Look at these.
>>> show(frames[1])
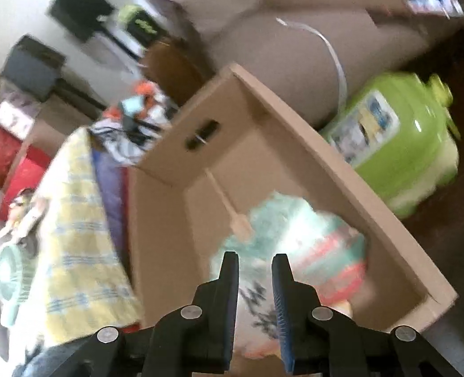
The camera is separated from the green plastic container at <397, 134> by 37 centimetres.
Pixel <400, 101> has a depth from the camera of 37 centimetres.
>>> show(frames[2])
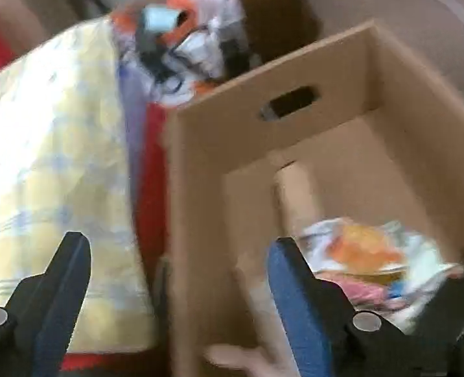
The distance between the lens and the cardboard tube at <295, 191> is 37 centimetres.
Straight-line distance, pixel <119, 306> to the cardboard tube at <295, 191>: 20 centimetres.
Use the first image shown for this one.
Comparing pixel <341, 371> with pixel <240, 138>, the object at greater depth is pixel <240, 138>.
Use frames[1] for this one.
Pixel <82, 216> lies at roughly 31 centimetres from the camera.
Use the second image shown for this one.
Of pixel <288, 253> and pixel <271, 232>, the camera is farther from pixel <271, 232>.
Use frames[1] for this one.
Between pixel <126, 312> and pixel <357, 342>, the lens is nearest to pixel <357, 342>.
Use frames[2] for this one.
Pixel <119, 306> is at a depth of 23 centimetres.
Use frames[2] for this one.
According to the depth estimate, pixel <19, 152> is 28 centimetres from the camera.
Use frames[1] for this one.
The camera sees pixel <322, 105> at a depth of 46 centimetres.
